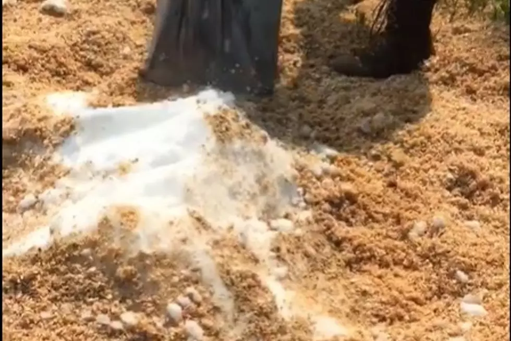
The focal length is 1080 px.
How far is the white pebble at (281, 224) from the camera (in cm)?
256.2
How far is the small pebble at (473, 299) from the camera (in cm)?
246.9
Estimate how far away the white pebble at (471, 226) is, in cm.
269.5
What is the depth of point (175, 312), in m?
2.264
